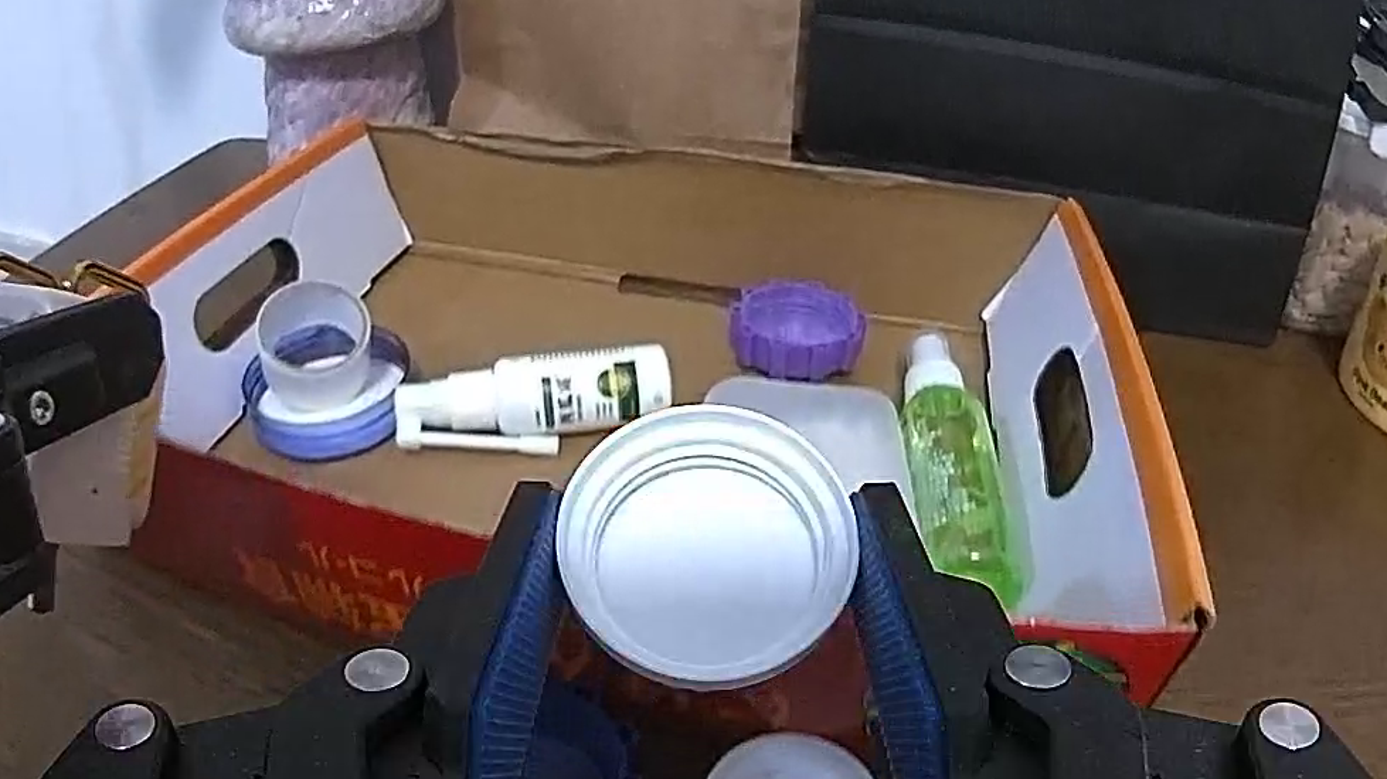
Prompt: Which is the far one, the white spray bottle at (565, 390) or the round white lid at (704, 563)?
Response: the white spray bottle

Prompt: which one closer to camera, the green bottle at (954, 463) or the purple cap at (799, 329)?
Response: the green bottle

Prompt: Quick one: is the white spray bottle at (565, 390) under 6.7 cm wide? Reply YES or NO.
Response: YES

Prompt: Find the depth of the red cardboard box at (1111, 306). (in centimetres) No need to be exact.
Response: 26 cm

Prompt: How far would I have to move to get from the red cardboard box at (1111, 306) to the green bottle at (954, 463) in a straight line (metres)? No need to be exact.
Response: 0.07 m

